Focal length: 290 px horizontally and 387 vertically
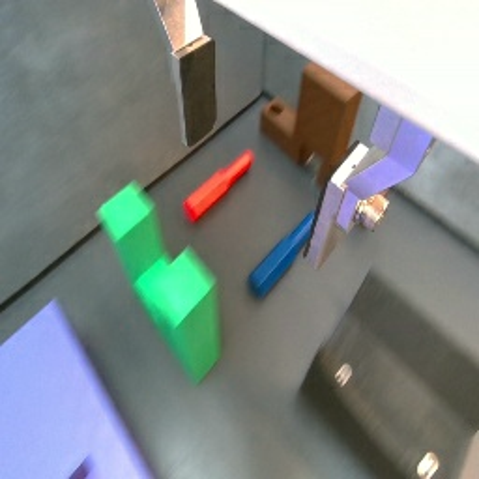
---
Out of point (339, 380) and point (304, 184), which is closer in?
Point (339, 380)

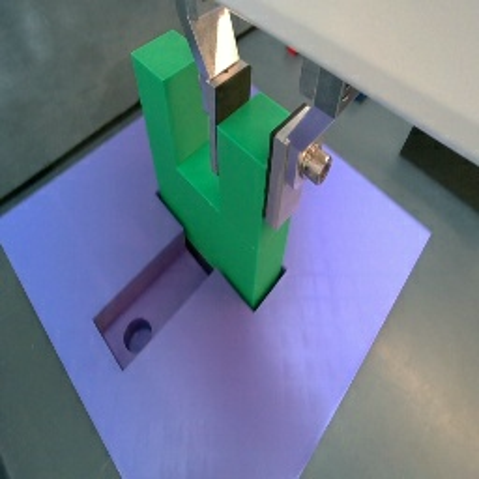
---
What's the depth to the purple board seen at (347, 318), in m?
0.188 m

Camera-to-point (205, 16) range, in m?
0.118 m

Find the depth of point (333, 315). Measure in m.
0.189 m

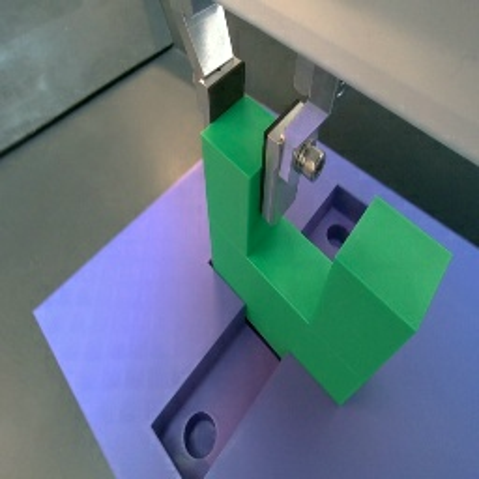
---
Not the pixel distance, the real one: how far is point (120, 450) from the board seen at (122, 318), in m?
0.057 m

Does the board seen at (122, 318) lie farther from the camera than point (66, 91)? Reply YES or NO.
NO

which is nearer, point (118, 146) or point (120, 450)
Point (120, 450)

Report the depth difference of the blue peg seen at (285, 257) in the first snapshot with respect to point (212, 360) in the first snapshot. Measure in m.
0.040 m

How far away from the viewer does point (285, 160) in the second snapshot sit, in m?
0.114 m

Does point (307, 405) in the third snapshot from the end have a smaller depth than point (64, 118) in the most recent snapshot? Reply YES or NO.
YES

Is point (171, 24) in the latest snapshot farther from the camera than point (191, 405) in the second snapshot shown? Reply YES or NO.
YES

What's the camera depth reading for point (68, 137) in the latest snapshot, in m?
0.359 m

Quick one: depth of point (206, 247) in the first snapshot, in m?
0.330 m

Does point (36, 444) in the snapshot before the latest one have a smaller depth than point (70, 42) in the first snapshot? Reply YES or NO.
YES

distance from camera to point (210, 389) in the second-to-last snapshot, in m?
0.167 m

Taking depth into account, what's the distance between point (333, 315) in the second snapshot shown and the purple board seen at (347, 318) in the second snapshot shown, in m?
0.008 m

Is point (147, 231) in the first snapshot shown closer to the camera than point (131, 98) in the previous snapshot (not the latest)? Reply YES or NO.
YES

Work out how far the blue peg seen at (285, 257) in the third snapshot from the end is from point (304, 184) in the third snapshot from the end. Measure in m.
0.107 m

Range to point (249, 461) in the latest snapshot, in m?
0.146 m

